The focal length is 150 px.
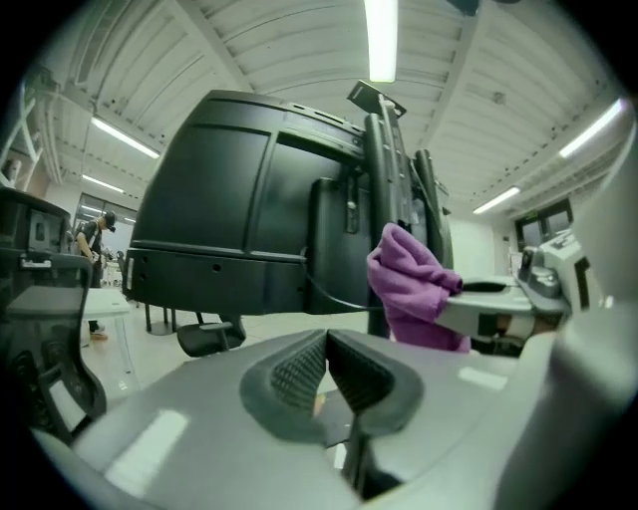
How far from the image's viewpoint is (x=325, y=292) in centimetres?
28.4

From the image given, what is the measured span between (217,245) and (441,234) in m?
0.53

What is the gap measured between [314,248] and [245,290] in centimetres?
15.3

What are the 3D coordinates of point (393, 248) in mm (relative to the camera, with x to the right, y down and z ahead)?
(64, -6, 125)

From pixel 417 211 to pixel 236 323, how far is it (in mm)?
1366

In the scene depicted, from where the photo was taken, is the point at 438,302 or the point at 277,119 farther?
the point at 277,119

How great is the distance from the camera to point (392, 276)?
0.12m

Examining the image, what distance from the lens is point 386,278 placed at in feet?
0.42

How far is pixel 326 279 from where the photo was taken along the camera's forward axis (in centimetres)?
29.4

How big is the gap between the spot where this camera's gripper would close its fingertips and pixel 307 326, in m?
2.68

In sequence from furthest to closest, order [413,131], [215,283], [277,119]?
1. [413,131]
2. [277,119]
3. [215,283]

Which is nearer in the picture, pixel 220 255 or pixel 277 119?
pixel 220 255

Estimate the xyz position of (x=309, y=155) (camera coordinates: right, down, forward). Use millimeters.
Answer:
(-30, -253, 341)

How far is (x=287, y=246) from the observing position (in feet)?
0.97

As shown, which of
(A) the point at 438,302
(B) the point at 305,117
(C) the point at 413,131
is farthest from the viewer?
(C) the point at 413,131

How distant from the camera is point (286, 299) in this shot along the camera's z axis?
274 millimetres

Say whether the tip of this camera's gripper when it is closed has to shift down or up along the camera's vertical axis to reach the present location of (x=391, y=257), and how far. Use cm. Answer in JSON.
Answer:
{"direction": "up", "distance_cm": 5.1}

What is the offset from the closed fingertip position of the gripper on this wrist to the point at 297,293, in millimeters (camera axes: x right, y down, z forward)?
(-54, 21, 175)

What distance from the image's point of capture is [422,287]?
4.41 inches

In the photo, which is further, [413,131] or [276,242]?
[413,131]

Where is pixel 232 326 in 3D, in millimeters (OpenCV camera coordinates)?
(-713, 576, 1047)

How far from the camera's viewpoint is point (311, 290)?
29.0cm

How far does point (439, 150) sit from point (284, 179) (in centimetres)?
261.1

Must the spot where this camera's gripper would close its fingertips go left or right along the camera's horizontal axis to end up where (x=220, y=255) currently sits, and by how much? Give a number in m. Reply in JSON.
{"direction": "left", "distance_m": 0.189}

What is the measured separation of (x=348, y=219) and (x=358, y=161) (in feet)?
0.46

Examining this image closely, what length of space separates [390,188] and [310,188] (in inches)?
6.87

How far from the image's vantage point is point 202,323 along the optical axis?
1194mm
